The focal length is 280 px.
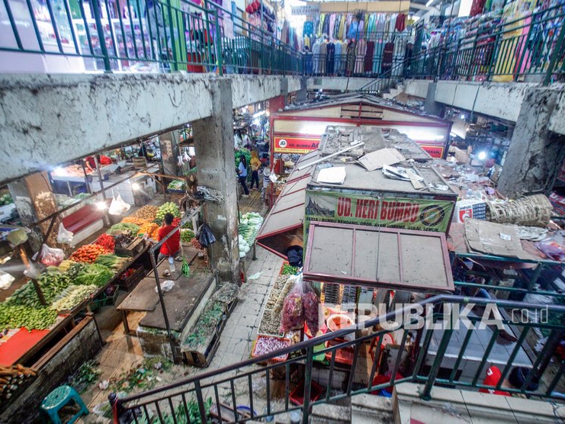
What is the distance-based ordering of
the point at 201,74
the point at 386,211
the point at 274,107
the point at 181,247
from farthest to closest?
the point at 274,107, the point at 181,247, the point at 201,74, the point at 386,211

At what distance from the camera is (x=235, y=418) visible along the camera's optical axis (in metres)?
3.61

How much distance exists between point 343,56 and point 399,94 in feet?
13.9

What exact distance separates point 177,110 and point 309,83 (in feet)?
48.4

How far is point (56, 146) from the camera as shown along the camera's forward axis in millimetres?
2780

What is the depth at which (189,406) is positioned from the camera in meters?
5.29

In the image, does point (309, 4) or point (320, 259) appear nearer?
point (320, 259)

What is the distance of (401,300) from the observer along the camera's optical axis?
198 inches

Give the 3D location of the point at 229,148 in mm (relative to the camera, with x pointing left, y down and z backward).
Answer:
(1305, -1575, -6823)

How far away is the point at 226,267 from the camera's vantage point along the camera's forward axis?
7774 mm

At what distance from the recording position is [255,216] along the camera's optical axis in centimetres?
1198

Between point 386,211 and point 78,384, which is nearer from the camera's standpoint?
point 386,211

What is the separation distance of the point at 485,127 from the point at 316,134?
1191cm

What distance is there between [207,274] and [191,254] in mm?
1320

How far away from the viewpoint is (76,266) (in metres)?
7.46

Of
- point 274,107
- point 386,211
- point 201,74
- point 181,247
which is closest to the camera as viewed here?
point 386,211

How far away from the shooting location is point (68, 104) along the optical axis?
2854mm

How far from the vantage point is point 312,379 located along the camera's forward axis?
544 cm

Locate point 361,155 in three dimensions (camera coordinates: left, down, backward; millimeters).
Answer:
(-1679, -1195, -5802)

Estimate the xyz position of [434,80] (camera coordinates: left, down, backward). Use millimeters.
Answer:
(-6350, -5469, -11245)

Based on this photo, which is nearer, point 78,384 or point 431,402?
point 431,402

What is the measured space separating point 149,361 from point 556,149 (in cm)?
940

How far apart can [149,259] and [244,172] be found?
6.23 m
